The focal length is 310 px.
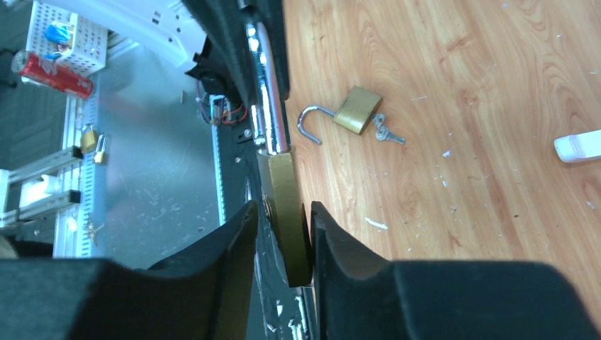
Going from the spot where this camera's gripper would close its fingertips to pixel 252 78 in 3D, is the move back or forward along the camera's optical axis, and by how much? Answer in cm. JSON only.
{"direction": "back", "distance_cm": 2.7}

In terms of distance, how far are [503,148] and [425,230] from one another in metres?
0.15

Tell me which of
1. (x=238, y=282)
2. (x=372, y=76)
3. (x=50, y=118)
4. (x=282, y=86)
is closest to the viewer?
(x=238, y=282)

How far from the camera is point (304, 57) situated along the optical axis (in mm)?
548

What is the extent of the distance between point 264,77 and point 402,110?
1.258ft

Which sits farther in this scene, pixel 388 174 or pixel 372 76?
pixel 372 76

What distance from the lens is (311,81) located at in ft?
1.74

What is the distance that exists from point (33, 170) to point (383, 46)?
87.3 cm

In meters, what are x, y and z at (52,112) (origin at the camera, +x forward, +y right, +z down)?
(2.305, -1.875, -0.422)

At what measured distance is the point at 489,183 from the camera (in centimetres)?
38.9

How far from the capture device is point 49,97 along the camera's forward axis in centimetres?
237.2

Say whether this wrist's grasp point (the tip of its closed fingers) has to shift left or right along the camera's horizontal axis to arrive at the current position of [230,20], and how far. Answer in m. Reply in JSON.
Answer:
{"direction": "left", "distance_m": 0.019}

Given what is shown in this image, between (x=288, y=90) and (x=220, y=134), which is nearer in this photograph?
(x=288, y=90)

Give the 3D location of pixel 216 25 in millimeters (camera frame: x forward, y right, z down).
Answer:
(139, -37, -65)

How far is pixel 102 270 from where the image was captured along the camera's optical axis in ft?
0.12

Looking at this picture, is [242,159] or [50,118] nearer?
[242,159]

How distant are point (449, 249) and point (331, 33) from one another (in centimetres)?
39.7

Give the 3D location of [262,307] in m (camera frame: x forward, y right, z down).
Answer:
(0.466, -0.054, 0.213)

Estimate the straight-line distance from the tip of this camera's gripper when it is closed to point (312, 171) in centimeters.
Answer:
34.2

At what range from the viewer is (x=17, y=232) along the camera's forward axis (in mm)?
779

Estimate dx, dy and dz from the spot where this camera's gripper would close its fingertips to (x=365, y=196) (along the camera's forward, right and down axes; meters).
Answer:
(0.298, 0.105, 0.022)

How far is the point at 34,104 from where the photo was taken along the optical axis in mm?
2440

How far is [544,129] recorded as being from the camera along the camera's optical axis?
0.38m

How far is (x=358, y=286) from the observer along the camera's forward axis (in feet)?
0.14

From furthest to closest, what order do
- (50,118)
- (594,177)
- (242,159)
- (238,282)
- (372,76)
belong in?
(50,118), (242,159), (372,76), (594,177), (238,282)

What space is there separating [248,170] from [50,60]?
1.901 feet

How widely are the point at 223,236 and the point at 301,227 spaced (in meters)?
0.03
